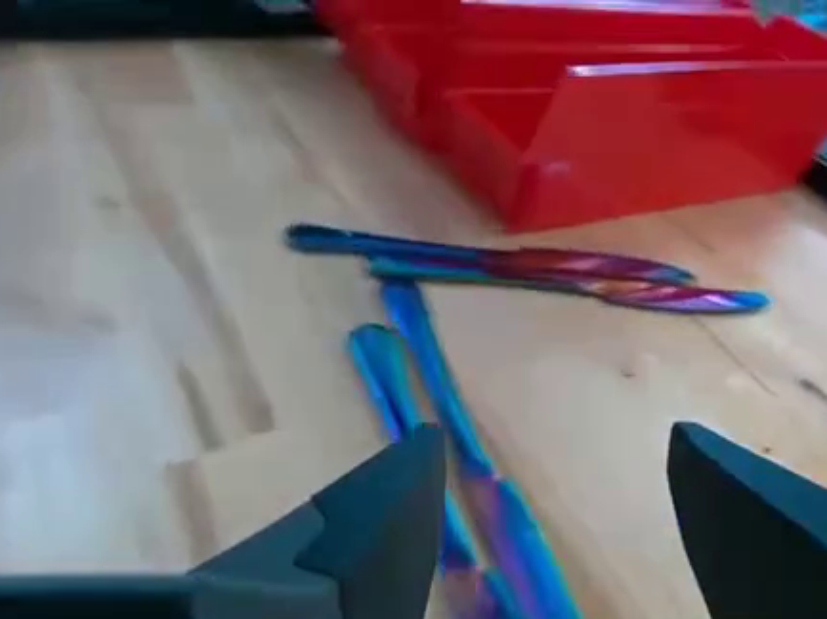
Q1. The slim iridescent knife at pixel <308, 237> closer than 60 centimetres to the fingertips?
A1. yes

